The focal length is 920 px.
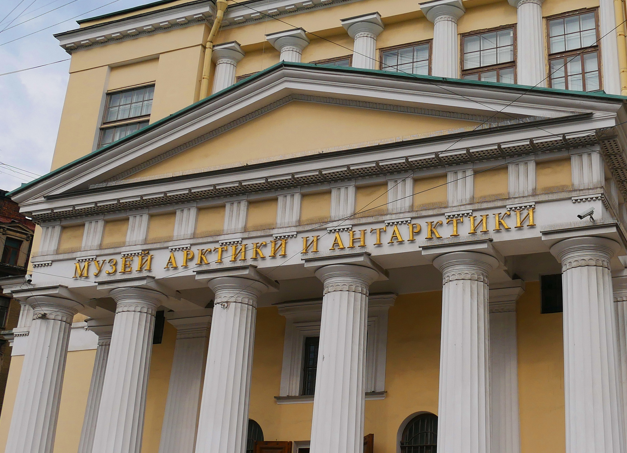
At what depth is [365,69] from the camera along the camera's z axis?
1581 cm

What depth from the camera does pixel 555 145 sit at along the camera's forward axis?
13133 millimetres

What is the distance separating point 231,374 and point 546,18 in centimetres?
1013

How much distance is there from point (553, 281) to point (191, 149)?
6815mm

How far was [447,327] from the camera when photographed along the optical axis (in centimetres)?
1326

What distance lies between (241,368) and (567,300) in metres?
5.37

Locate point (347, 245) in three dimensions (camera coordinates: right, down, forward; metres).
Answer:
(0.54, 0.29, 14.45)

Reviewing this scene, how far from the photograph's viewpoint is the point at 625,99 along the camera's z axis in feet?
41.6

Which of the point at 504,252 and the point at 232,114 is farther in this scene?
the point at 232,114

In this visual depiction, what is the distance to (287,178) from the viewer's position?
15150 mm

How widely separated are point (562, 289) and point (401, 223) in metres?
2.82

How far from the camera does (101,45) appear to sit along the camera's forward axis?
23981mm

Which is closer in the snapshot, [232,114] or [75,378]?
[232,114]

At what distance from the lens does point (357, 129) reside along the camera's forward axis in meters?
15.2

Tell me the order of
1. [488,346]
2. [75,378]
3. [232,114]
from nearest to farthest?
[488,346], [232,114], [75,378]

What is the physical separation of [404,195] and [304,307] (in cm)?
435

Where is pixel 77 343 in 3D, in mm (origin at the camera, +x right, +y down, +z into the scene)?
(-5092, 2549, 21028)

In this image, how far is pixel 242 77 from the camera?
2272 cm

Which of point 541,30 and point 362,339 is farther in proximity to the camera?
point 541,30

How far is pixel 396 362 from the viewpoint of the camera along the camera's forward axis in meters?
16.8

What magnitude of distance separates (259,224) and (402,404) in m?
4.17

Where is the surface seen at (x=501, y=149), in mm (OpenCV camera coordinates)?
(2803, -1147, 13503)

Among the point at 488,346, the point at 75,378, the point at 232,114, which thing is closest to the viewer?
the point at 488,346
